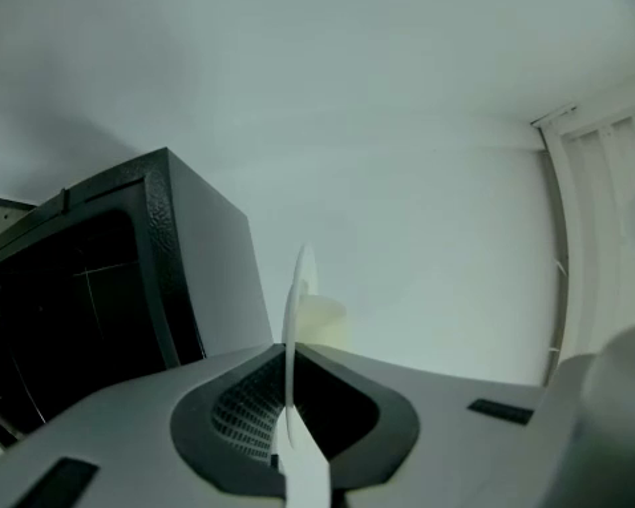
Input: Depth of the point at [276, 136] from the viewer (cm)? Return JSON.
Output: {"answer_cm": 53.2}
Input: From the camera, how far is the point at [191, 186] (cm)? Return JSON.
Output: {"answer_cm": 14.8}
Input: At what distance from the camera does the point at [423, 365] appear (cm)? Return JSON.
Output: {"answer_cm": 75.3}
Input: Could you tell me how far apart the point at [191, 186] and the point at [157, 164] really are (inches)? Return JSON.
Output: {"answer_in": 1.7}
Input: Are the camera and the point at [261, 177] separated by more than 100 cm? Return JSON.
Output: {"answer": false}
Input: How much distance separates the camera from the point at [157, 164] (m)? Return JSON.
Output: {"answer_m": 0.104}
